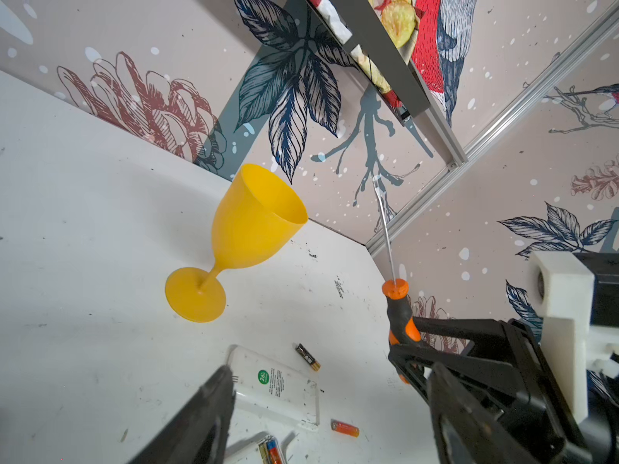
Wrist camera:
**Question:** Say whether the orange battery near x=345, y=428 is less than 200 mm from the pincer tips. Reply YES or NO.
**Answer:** NO.

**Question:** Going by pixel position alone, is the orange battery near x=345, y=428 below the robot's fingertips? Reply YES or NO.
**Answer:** YES.

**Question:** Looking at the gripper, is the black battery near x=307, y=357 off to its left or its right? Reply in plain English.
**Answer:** Left, as far as I can tell.

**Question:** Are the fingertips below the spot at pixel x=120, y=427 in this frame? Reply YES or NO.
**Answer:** NO.

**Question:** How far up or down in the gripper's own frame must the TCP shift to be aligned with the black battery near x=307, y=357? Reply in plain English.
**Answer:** It's 240 mm down.

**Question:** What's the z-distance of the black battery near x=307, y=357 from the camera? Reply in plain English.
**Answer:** Somewhere near 377 mm.

